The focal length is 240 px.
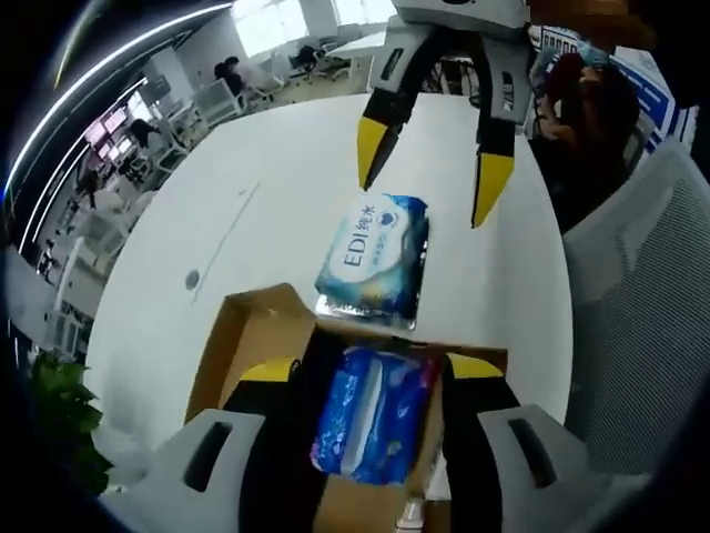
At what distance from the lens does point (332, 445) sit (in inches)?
6.12

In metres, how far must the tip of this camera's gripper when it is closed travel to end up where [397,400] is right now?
0.09

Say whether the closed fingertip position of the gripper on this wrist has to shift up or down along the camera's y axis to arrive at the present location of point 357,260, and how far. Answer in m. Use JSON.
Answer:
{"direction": "up", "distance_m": 0.049}

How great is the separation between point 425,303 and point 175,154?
2.75m

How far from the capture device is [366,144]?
13.8 centimetres

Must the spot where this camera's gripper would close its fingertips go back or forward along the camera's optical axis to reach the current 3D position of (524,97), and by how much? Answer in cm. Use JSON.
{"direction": "back", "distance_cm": 3.7}

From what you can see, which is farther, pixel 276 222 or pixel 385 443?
pixel 276 222

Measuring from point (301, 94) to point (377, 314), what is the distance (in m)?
3.69

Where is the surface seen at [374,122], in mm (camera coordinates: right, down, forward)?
(6, -85, 131)

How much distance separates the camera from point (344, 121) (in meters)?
0.53

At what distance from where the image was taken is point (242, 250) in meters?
0.36

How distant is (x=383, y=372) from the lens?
0.597ft

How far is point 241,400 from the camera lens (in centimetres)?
6.7

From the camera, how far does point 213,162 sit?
0.58 meters

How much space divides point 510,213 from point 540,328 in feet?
0.58

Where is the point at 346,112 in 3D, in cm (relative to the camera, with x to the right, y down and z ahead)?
(-5.2, -40.1, 56.0)

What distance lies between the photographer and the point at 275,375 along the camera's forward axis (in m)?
0.09

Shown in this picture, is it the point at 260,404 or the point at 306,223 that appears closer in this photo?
the point at 260,404

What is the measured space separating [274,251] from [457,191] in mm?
301

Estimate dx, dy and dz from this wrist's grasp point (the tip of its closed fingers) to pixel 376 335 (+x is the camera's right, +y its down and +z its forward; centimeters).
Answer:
(1.1, 0.7, 4.3)

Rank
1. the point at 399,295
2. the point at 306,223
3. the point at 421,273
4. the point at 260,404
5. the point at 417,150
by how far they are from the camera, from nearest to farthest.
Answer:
the point at 260,404, the point at 399,295, the point at 421,273, the point at 306,223, the point at 417,150

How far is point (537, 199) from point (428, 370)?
33.1cm

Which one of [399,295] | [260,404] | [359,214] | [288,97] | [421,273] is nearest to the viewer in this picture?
[260,404]

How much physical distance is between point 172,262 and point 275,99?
357.9cm

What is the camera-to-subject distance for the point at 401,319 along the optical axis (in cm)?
25.7

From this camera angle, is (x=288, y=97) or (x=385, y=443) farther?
(x=288, y=97)

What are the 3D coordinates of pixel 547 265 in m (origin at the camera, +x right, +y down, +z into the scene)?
(0.251, 0.010, 0.254)
